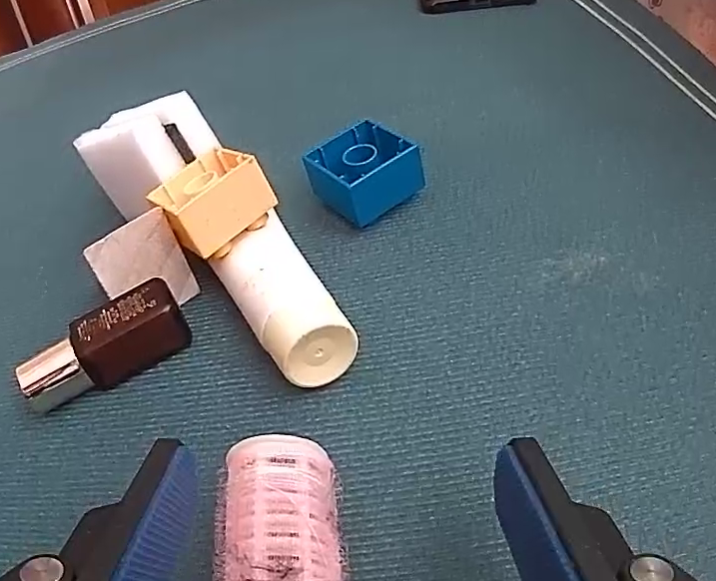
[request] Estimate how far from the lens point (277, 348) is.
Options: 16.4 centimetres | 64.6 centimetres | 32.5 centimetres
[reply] 16.4 centimetres
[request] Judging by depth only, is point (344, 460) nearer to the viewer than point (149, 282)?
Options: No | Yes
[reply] Yes
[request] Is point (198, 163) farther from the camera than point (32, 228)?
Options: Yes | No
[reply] No
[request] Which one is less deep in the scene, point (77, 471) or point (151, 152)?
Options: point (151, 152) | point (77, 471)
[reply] point (77, 471)
